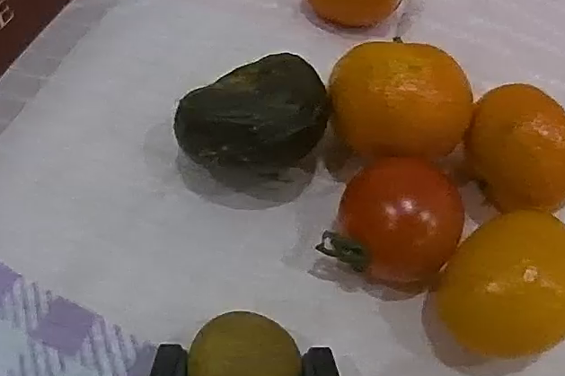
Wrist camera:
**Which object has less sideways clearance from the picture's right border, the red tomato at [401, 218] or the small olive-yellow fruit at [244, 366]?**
the red tomato

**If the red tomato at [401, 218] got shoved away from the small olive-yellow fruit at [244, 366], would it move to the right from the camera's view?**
yes

